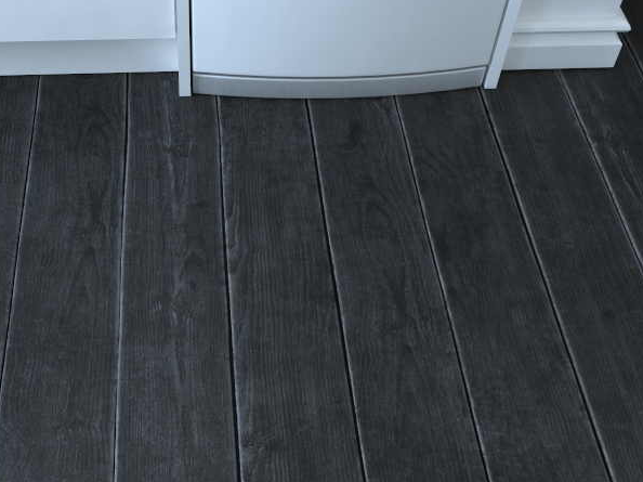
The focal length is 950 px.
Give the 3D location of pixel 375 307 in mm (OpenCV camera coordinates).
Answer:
(84, 104, 1552)

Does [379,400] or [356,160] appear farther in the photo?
[356,160]

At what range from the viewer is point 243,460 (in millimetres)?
1371

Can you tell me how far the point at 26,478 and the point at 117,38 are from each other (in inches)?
30.9

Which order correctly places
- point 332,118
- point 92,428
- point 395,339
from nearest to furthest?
point 92,428, point 395,339, point 332,118

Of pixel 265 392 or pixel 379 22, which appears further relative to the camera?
pixel 379 22

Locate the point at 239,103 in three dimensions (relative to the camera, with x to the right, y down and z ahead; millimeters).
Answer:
(-157, -265, 1817)

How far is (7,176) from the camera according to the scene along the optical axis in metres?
1.65

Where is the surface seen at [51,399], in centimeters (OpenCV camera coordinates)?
(-40, 23, 140)

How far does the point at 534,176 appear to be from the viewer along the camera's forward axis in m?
1.76

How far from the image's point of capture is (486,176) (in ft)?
5.75

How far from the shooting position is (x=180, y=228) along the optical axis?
1.62m

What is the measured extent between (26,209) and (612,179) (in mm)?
1048

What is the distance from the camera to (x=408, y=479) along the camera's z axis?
1380mm

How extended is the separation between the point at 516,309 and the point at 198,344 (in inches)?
20.2

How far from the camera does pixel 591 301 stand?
63.0 inches

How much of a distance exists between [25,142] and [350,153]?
597mm

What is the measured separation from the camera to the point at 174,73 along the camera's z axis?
1856 millimetres

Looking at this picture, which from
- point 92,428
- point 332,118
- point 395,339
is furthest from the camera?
point 332,118

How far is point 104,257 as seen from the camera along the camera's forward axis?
156cm

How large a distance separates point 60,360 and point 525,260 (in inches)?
30.6

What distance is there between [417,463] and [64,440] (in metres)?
0.50

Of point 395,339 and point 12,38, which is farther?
point 12,38
